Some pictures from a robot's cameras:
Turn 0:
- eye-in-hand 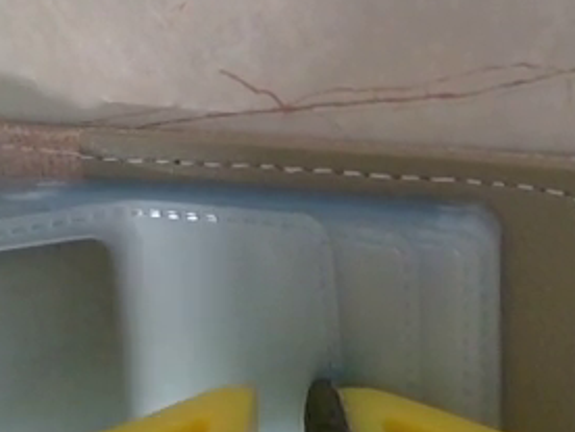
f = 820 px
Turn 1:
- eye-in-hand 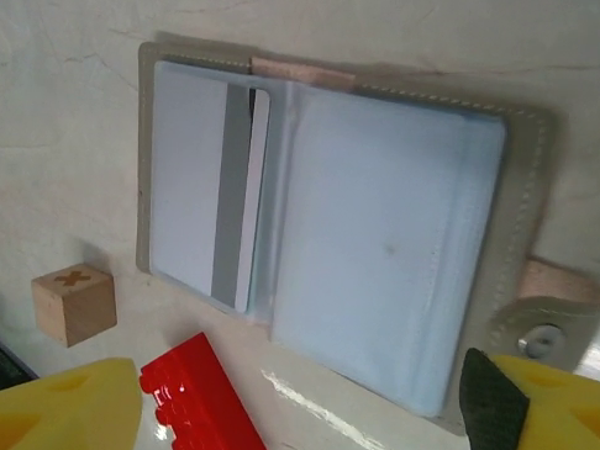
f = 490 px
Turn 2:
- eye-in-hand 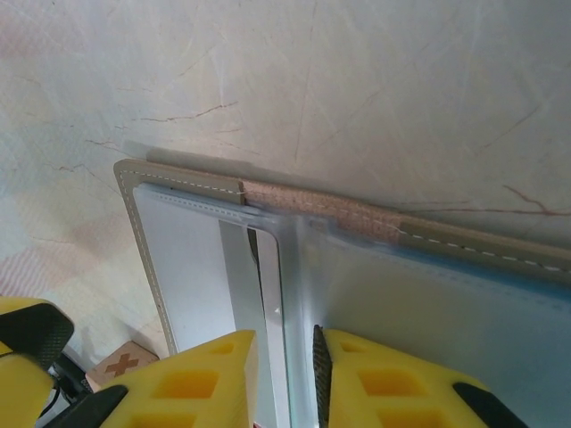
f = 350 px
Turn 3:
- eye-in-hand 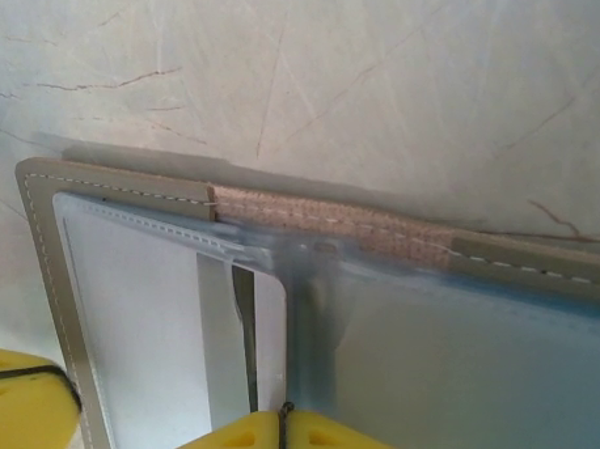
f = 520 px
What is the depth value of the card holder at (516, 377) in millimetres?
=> 78 mm.
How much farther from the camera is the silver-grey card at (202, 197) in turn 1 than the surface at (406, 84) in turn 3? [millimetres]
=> 116 mm.
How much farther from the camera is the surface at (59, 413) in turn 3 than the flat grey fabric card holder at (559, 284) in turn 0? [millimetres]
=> 31 mm.
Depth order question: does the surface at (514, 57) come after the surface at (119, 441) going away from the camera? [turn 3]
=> No.
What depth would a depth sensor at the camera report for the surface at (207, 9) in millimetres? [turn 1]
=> 178 mm.
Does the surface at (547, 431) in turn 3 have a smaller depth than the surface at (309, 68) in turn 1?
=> Yes.
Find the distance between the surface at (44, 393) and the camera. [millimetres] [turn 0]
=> 100 mm.
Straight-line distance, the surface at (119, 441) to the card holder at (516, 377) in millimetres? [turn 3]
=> 121 mm.
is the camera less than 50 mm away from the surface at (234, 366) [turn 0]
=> No.
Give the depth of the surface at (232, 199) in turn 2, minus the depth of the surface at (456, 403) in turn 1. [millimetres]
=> -57 mm.
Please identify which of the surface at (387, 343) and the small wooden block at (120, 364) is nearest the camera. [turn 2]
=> The surface at (387, 343).
